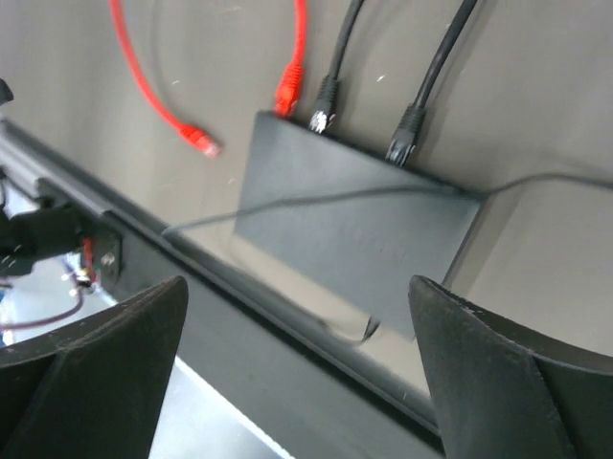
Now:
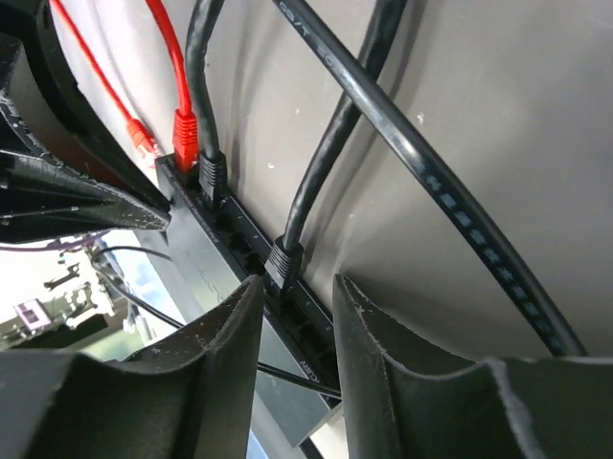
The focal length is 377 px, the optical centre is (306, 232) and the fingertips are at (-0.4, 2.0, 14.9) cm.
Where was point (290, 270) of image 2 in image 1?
[419, 127]
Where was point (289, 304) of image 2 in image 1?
[413, 170]
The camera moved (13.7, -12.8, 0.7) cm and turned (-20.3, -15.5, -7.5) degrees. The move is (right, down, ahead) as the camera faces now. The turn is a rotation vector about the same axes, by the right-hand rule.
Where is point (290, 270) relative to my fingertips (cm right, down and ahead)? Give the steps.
In image 1: (419, 127)
Lens distortion: small
Corrected for the turn = (419, 127) rotated by (20.3, 15.5, 7.5) degrees = (611, -42)
Parallax in x = 611 - 290 = 321 px
Pixels from centre = 611 - 306 = 305 px
Depth = (focal length * move right - pixels from centre * move ahead) / parallax = (377 * 13.7 - 305 * 0.7) / 321 = (5164.9 - 213.5) / 321 = 4951.4 / 321 = 15.4 cm
Right of the camera = (x - centre x) * depth / focal length = (290 - 306) * 15.4 / 377 = -0.7 cm
Down from the camera = (y - centre y) * depth / focal length = (270 - 232) * 15.4 / 377 = 1.6 cm
Offset = (right, down, depth) - fingertips = (-0.7, 1.6, 15.4) - (-0.4, 2.0, 14.9) = (-0.3, -0.4, 0.5) cm
Between the fingers? maybe
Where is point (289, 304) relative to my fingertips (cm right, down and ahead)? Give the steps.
In image 1: (413, 170)
Lens distortion: small
Corrected for the turn = (413, 170) rotated by (20.3, 15.5, 7.5) degrees = (582, 24)
Parallax in x = 582 - 289 = 293 px
Pixels from centre = 582 - 306 = 276 px
Depth = (focal length * move right - pixels from centre * move ahead) / parallax = (377 * 13.7 - 276 * 0.7) / 293 = (5164.9 - 193.2) / 293 = 4971.7 / 293 = 17.0 cm
Right of the camera = (x - centre x) * depth / focal length = (289 - 306) * 17.0 / 377 = -0.8 cm
Down from the camera = (y - centre y) * depth / focal length = (304 - 232) * 17.0 / 377 = 3.2 cm
Offset = (right, down, depth) - fingertips = (-0.8, 3.2, 17.0) - (-0.4, 2.0, 14.9) = (-0.4, 1.2, 2.1) cm
Between the fingers? no
